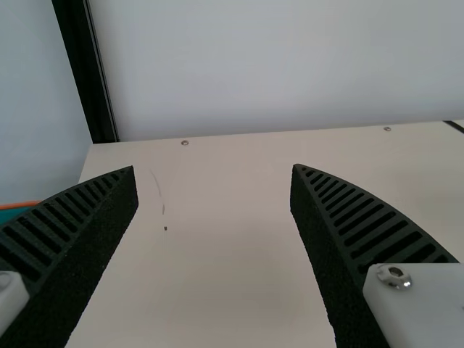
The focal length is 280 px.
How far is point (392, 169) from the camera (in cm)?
50.3
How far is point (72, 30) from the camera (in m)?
0.408
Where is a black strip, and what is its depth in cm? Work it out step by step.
Position in the image: (73, 14)
Opposite edges: (73, 74), (102, 65)
Span in the image = sqrt((102 - 73)^2 + (74 - 65)^2) = 30 px
True span ≈ 4.6 cm
Distance from the camera = focal length * true span / span in the image = 280 * 4.6 / 30 = 42.9 cm
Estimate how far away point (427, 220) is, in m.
0.409
